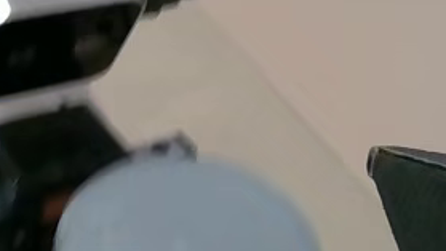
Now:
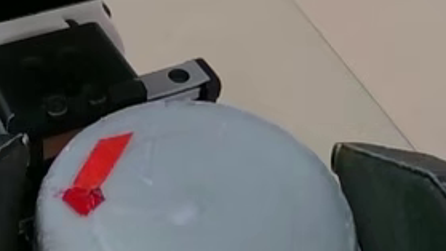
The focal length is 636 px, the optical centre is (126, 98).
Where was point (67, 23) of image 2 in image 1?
[60, 107]
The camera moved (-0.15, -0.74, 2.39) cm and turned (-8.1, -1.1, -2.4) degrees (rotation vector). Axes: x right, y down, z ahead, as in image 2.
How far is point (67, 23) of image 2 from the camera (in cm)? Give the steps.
Match in image 1: (60, 107)
Lens distortion: small
With the camera's turn undone = (60, 107) rotated by (8.1, 1.1, 2.4) degrees = (73, 14)
Disparity in y = 14 - 23 = -9 px, too small to triangulate
Depth: about 17.2 cm
